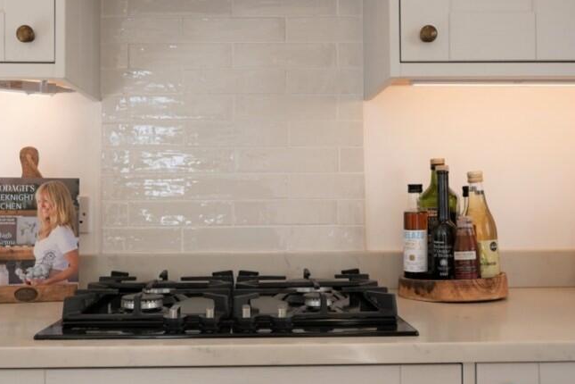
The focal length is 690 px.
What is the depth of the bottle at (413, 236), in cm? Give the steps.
Edges: (415, 183), (415, 278)
Actual span ≈ 20.1 cm
Span in pixels = 278 - 183 = 95 px
Depth = focal length * actual span / span in pixels = 690 * 20.1 / 95 = 146.0 cm
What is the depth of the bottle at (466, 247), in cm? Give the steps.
Edges: (464, 215), (466, 279)
Actual span ≈ 13.5 cm
Span in pixels = sqrt((466 - 464)^2 + (279 - 215)^2) = 64 px
Depth = focal length * actual span / span in pixels = 690 * 13.5 / 64 = 145.5 cm
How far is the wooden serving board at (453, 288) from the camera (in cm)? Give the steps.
Edges: (397, 292), (508, 286)
Actual span ≈ 24.4 cm
Span in pixels = sqrt((508 - 397)^2 + (292 - 286)^2) = 111 px
Depth = focal length * actual span / span in pixels = 690 * 24.4 / 111 = 151.7 cm
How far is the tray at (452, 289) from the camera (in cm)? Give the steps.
Edges: (397, 291), (508, 287)
Actual span ≈ 24.3 cm
Span in pixels = sqrt((508 - 397)^2 + (291 - 287)^2) = 111 px
Depth = focal length * actual span / span in pixels = 690 * 24.3 / 111 = 151.1 cm
